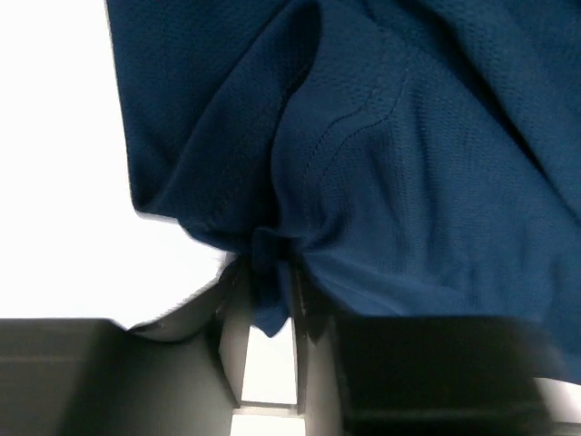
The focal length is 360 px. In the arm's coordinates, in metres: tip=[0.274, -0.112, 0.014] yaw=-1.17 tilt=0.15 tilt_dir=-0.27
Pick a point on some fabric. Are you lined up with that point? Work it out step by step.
Fabric: pixel (390, 143)
Going straight down, the gripper lands at: (270, 261)
Offset right in the picture ≈ 0.039 m
Offset up in the picture ≈ 0.056 m
Picture right, in the arm's axes = (cos(yaw), sin(yaw)) = (cos(-1.17), sin(-1.17)) = (0.390, -0.921)
Picture up, in the arm's axes = (-sin(yaw), cos(yaw)) = (0.921, 0.390)
Move = offset right × picture right + offset up × picture up = 0.039 × (0.390, -0.921) + 0.056 × (0.921, 0.390) = (0.067, -0.014) m
Goal = tip + move = (0.274, -0.112) + (0.067, -0.014) = (0.341, -0.126) m
Distance to move = √(0.067² + (-0.014)²) = 0.068 m
Lined up (within 0.02 m)? 0.068 ≥ 0.02, so no
